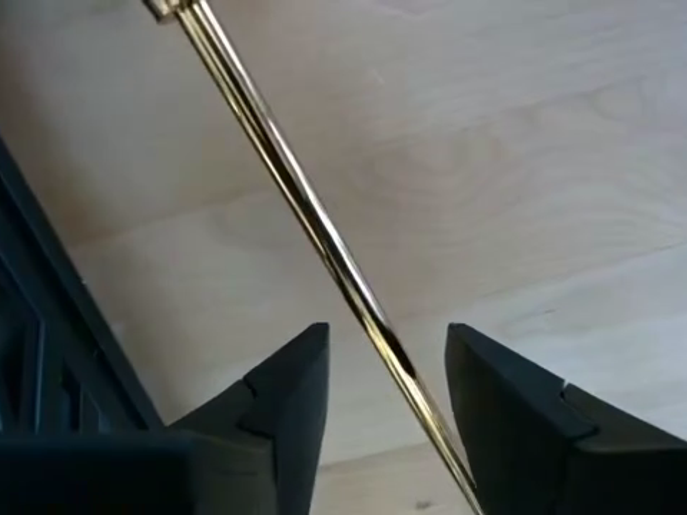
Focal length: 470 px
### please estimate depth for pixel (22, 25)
10.1 centimetres

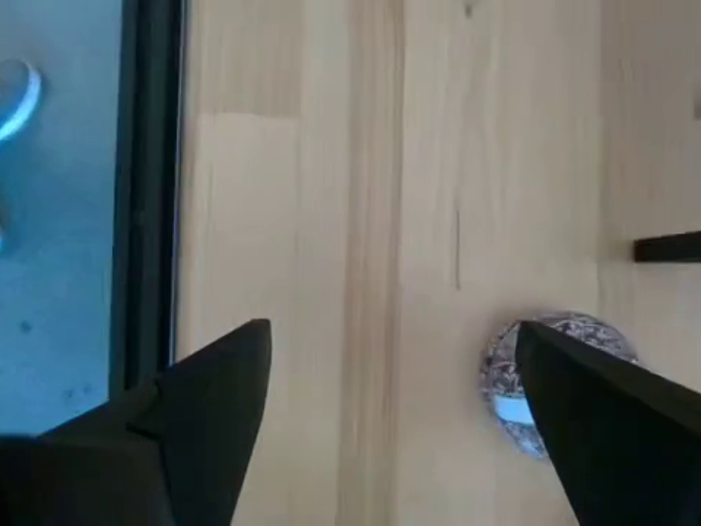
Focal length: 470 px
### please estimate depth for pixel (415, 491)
21.0 centimetres

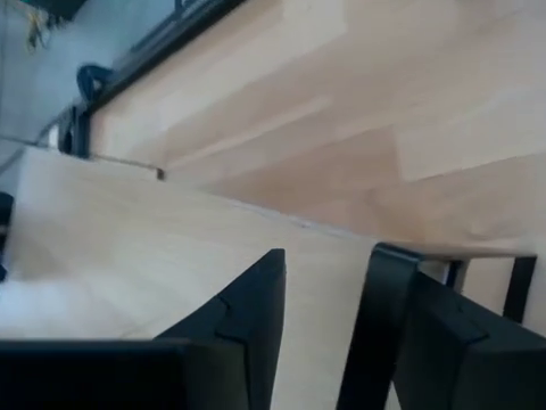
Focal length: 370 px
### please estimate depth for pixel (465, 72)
24.0 centimetres

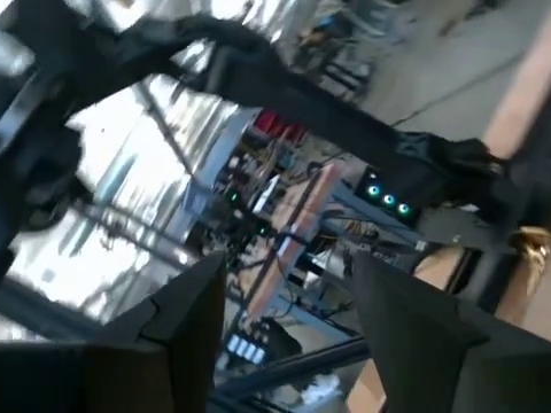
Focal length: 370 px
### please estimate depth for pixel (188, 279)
8.2 centimetres

